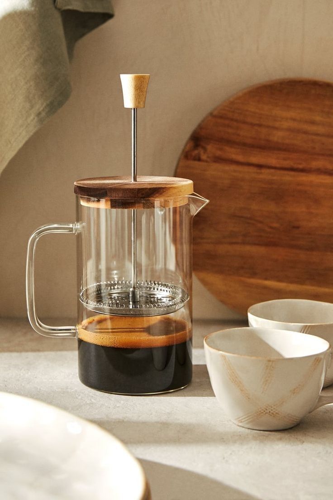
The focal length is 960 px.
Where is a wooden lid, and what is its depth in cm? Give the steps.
Position in the image: (134, 187)
Opposite edges: (73, 188), (192, 187)
Apparent size = √((192 − 73)² + (188 − 187)²) = 119 px
Real size ≈ 9.7 cm
Distance from the camera = focal length × real size / apparent size = 960 × 9.7 / 119 = 78.3 cm
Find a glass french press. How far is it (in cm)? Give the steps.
Position in the image: (131, 274)
Opposite edges: (129, 392), (134, 74)
Apparent size = √((134 − 129)² + (392 − 74)²) = 318 px
Real size ≈ 27.4 cm
Distance from the camera = focal length × real size / apparent size = 960 × 27.4 / 318 = 82.7 cm
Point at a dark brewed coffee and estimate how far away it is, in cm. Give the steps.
Position in the image: (135, 354)
Opposite edges: (78, 352), (191, 355)
Apparent size = √((191 − 78)² + (355 − 352)²) = 113 px
Real size ≈ 9.5 cm
Distance from the camera = focal length × real size / apparent size = 960 × 9.5 / 113 = 80.7 cm
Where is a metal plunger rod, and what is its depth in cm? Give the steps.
Position in the image: (134, 102)
Opposite edges: (134, 74), (134, 300)
Apparent size = 300 − 74 = 226 px
Real size ≈ 19.2 cm
Distance from the camera = focal length × real size / apparent size = 960 × 19.2 / 226 = 81.6 cm
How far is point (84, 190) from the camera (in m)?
0.795
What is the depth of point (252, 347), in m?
0.799
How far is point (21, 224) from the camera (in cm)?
101.7
